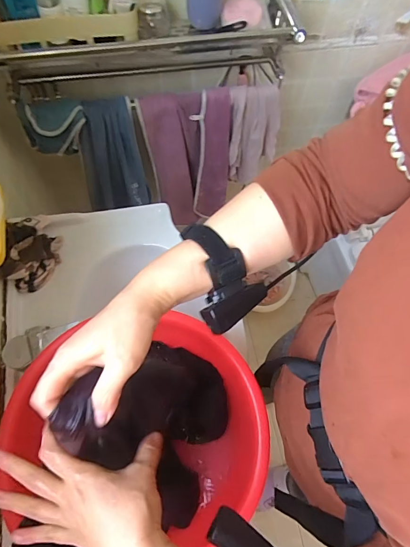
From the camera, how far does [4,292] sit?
2.050 feet

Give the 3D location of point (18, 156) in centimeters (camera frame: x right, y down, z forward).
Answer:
(-44.5, -27.7, 85.9)

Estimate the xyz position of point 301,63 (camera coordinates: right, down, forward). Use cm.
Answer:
(22.3, -48.5, 84.6)

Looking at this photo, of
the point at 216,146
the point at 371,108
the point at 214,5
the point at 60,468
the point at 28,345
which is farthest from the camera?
the point at 216,146

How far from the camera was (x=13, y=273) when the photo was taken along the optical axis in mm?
625

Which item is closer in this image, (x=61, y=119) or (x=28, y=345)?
(x=28, y=345)

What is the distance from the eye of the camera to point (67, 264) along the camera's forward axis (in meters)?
0.682

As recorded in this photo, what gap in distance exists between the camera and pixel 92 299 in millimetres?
706

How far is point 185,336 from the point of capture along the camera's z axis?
552 millimetres

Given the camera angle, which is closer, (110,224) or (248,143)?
(110,224)

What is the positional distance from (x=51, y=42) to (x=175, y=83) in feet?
0.924

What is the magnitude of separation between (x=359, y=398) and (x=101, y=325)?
0.728 ft

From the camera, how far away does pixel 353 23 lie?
0.803 meters

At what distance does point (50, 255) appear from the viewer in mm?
667

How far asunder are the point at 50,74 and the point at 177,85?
0.903 feet

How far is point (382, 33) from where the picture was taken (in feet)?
2.732

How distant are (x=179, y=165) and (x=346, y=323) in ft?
2.121

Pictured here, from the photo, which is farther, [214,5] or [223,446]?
[214,5]

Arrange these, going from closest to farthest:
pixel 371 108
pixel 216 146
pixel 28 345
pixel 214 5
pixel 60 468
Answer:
pixel 371 108 → pixel 60 468 → pixel 28 345 → pixel 214 5 → pixel 216 146

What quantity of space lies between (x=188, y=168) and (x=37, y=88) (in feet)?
1.151

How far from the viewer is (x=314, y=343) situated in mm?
416

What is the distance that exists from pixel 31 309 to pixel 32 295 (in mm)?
27

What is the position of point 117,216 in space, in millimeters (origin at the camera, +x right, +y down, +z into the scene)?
(-179, -114, 728)
